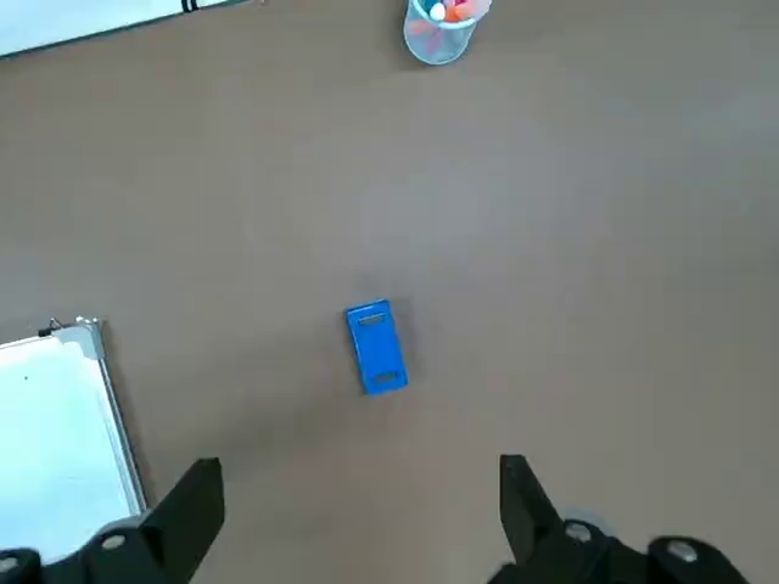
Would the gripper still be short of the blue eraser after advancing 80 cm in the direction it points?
No
